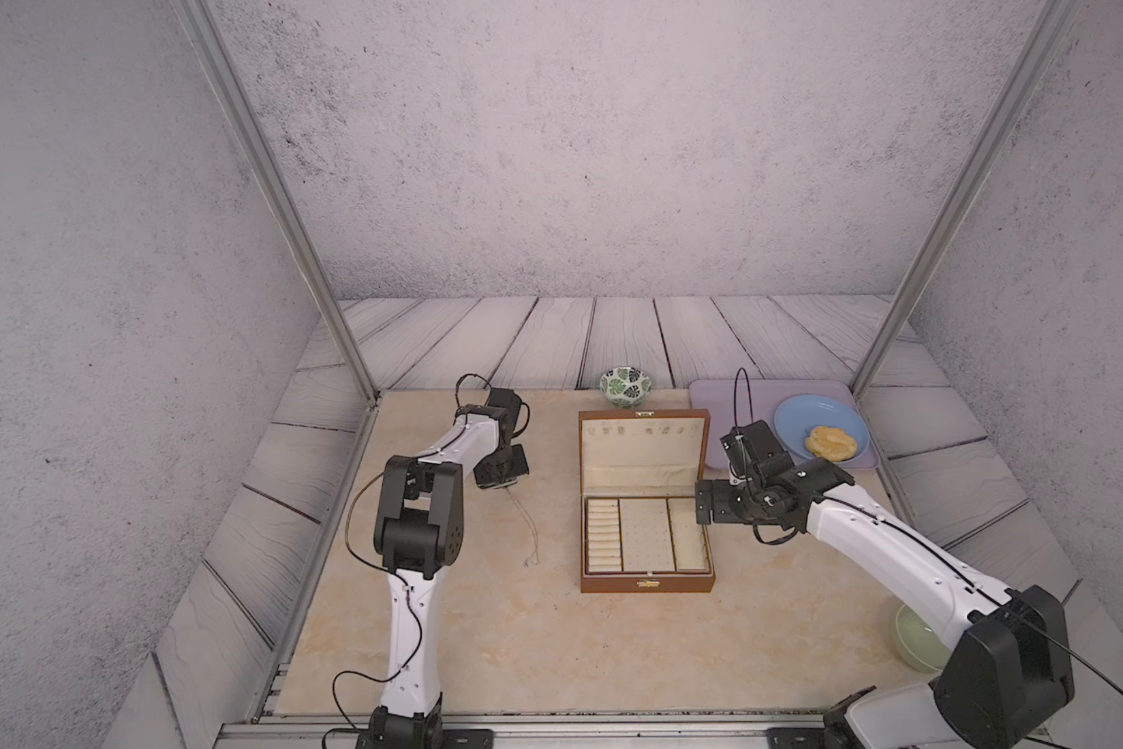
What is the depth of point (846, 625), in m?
0.873
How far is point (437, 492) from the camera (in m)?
0.612
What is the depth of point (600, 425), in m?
0.918
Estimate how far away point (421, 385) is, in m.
1.264
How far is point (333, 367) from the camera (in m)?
1.122
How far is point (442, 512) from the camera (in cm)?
61.0
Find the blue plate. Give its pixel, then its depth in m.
(794, 422), 1.131 m
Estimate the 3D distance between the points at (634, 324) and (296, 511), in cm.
77.1
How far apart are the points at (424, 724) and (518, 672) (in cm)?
21.4
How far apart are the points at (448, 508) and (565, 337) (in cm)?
63.1
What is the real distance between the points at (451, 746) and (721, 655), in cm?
43.9
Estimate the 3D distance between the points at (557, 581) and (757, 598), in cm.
35.5
